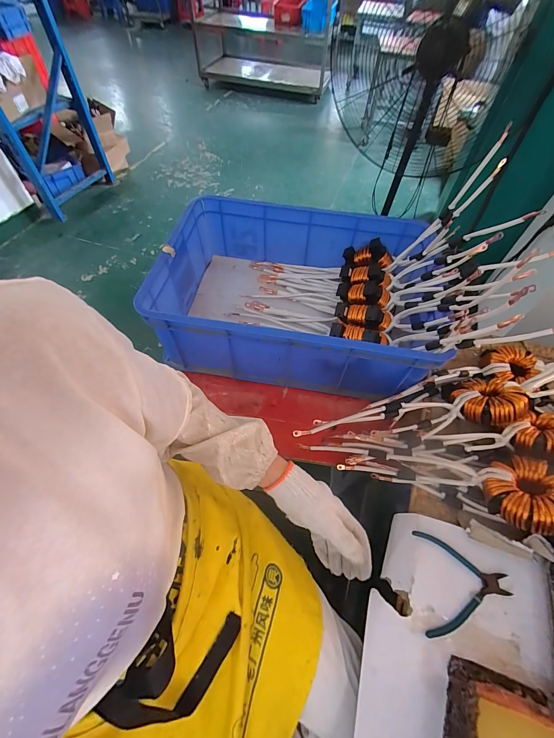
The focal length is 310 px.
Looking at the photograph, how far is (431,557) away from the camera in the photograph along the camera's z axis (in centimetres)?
49.3

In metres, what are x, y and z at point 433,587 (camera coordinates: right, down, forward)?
(0.234, 0.323, 0.472)

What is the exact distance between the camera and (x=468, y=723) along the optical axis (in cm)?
35.6

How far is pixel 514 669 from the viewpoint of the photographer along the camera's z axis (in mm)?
429

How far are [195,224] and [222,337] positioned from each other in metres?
0.372

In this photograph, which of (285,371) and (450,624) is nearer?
(450,624)

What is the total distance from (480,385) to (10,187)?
8.969 ft

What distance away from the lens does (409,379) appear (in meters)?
0.636

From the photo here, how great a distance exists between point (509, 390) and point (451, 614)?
0.389 meters

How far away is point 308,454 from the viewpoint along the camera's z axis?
0.625m

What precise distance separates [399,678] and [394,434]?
1.131 ft

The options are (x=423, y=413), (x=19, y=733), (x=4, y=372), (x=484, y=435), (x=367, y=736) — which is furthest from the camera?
(x=423, y=413)

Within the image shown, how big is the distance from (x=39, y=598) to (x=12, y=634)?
1.9 centimetres

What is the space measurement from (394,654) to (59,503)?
1.627ft

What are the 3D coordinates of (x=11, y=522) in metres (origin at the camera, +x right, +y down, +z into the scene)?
(-0.134, 0.077, 0.163)

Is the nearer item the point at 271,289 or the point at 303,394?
the point at 303,394

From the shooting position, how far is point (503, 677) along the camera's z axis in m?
0.421

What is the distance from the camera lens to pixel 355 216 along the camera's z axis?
29.98 inches

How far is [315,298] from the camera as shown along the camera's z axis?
0.839m

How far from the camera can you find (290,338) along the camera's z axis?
0.567 m

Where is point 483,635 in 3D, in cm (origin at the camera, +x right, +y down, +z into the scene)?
(29.3, 37.3, 44.9)

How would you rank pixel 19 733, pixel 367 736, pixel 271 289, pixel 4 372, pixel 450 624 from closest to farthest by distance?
pixel 4 372 < pixel 19 733 < pixel 367 736 < pixel 450 624 < pixel 271 289

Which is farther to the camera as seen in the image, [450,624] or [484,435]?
[484,435]
